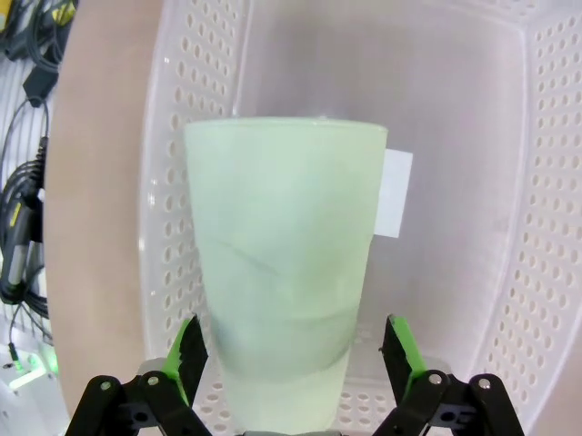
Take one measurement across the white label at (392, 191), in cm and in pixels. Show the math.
Physical span ≈ 5.3 cm
Edges: (386, 236), (399, 151)
Span in the image = √((399 - 386)² + (236 - 151)²) = 86 px
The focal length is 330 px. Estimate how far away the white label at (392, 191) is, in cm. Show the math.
Distance = focal length · physical span / span in the image = 330 · 5.3 / 86 = 20.3 cm
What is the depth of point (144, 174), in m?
0.125
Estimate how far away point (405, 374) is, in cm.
10.3
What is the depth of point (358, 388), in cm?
21.3
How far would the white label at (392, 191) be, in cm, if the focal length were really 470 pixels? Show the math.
Distance = focal length · physical span / span in the image = 470 · 5.3 / 86 = 29.0 cm
